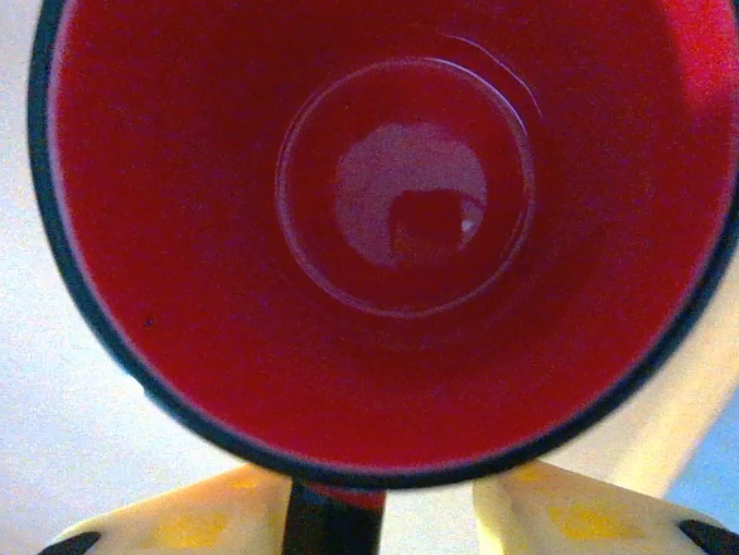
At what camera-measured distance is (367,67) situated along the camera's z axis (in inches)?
5.10

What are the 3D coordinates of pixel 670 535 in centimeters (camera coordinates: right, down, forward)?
(3.7, 3.2, 5.9)

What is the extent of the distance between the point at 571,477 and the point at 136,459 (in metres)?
0.14

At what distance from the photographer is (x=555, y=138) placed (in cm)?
10.9

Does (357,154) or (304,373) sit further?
(357,154)

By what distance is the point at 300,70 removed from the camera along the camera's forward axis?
117mm

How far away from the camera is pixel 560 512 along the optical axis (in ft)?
0.23

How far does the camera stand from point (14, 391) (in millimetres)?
163

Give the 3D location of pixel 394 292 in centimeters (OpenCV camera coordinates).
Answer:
(0.7, 0.4, 13.8)

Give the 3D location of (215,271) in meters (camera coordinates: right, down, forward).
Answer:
(-0.029, -0.001, 0.094)

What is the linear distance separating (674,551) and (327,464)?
0.140 feet

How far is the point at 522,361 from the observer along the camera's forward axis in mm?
78

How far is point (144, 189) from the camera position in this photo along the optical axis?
0.08m

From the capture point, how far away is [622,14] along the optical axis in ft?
0.22

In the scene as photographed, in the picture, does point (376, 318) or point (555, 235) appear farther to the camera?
point (376, 318)

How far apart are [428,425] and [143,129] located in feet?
0.21

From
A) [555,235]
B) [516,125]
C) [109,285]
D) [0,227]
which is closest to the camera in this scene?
[109,285]

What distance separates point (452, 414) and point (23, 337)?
0.15 m

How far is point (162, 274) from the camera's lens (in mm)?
78

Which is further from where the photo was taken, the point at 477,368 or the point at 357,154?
the point at 357,154

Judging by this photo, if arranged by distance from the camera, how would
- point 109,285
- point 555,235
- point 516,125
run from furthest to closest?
point 516,125 → point 555,235 → point 109,285

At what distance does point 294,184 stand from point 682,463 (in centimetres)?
13.6

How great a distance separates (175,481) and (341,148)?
118mm
